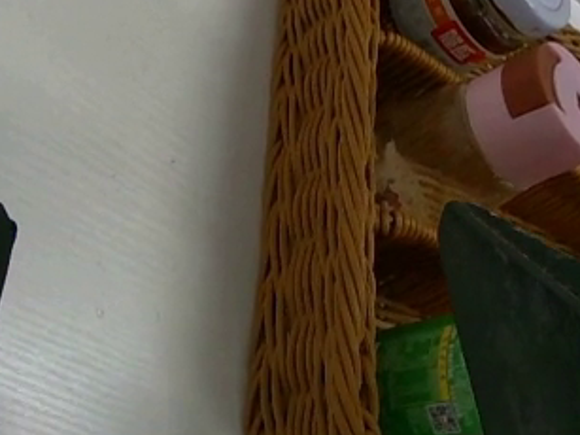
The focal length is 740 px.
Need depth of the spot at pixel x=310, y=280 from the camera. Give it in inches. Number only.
10.6

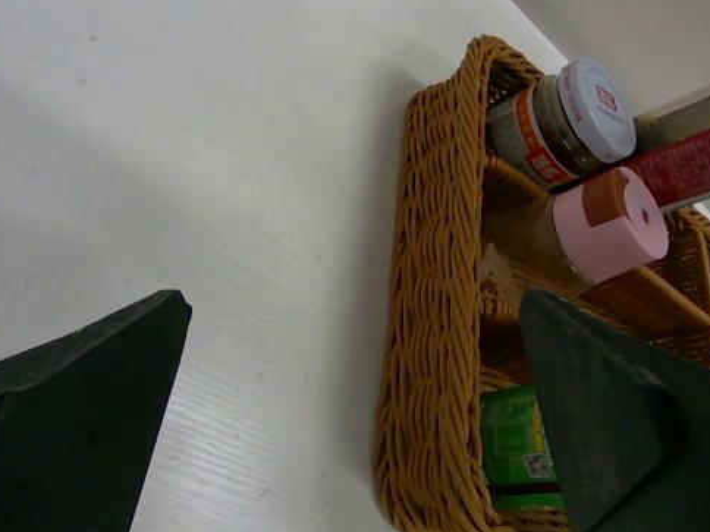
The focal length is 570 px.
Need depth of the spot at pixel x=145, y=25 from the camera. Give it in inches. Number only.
10.4

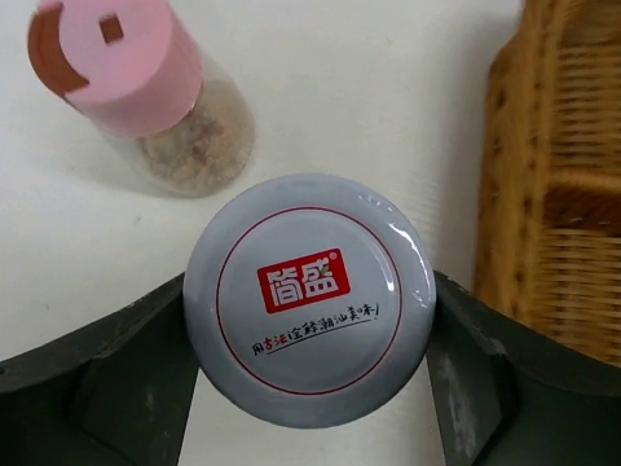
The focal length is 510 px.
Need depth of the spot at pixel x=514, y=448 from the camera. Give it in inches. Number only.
3.0

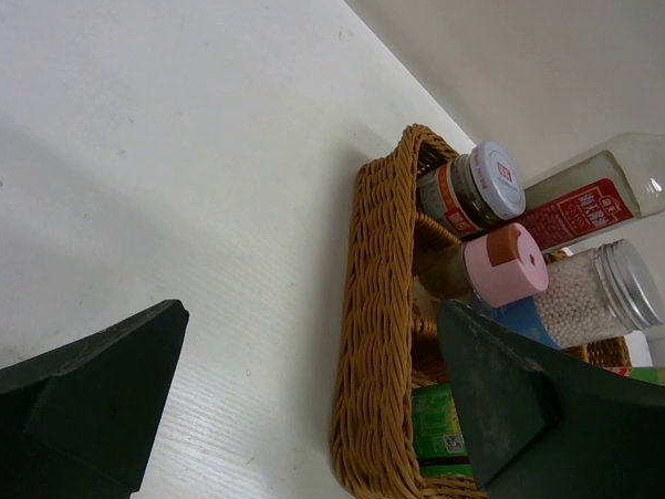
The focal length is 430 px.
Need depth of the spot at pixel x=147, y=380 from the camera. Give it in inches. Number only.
4.6

